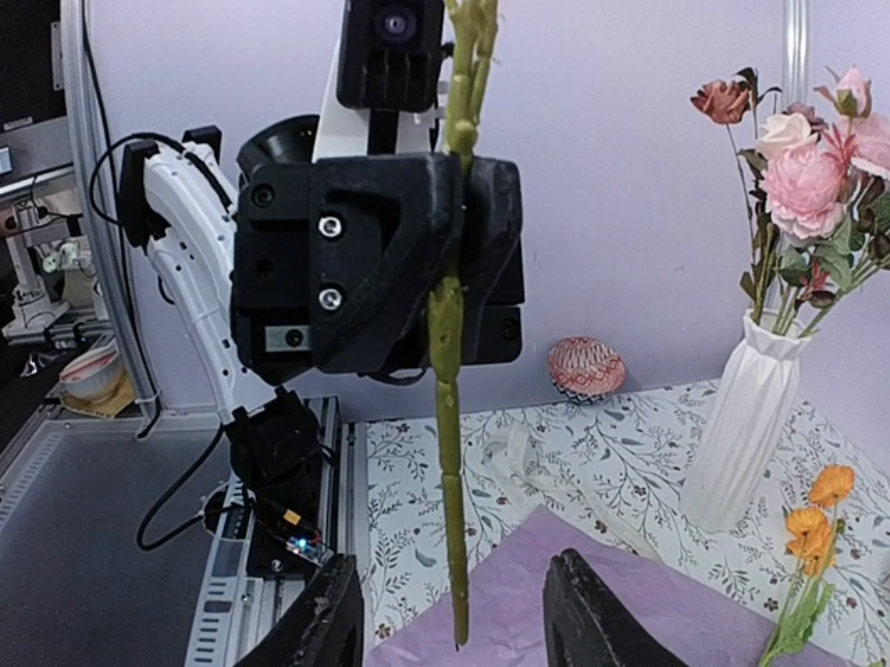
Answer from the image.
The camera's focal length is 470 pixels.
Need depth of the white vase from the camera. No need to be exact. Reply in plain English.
It's roughly 36 centimeters from the lens.
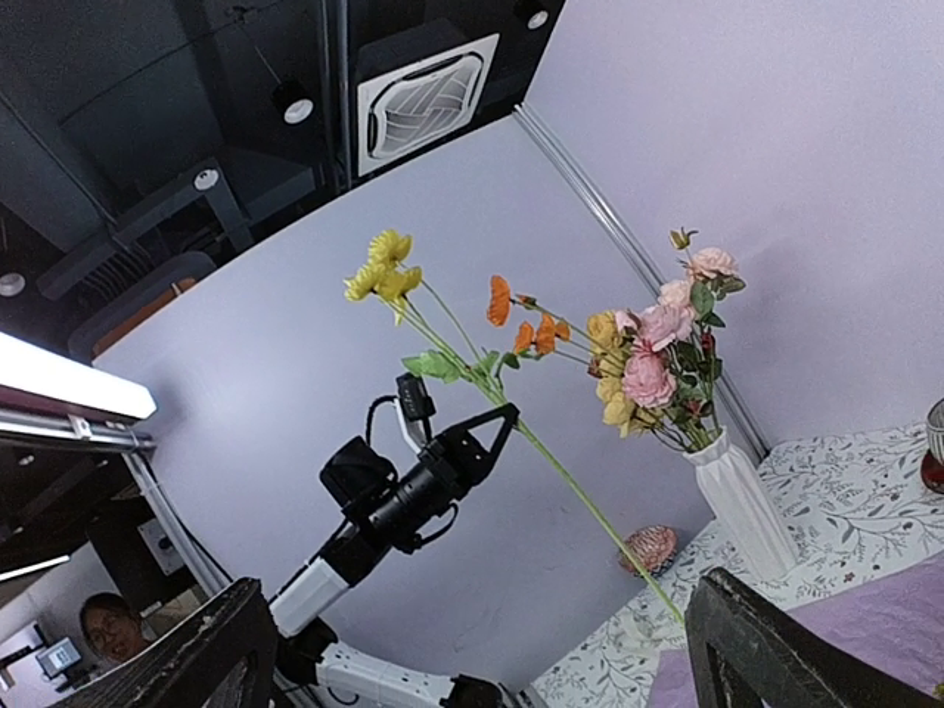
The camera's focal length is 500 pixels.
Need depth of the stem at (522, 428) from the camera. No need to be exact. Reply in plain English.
It's roughly 53 centimeters from the lens.
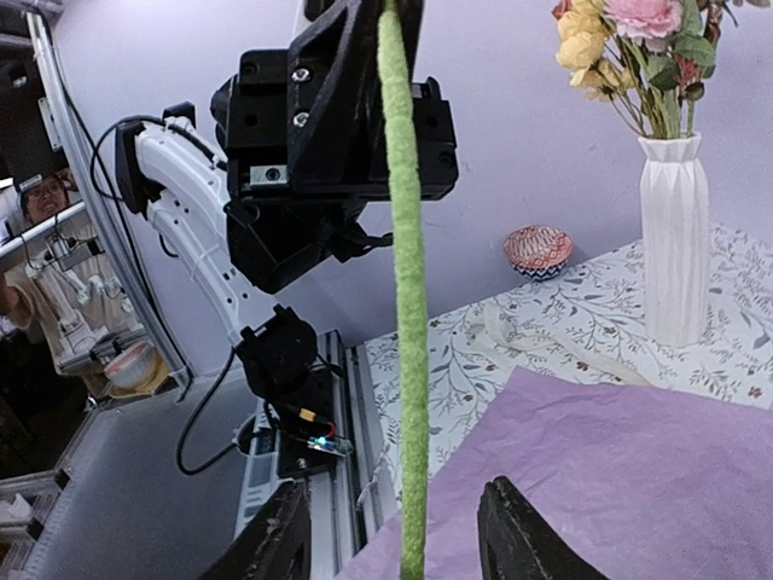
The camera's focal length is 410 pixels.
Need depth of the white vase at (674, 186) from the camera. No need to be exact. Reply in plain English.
It's roughly 33 centimeters from the lens.
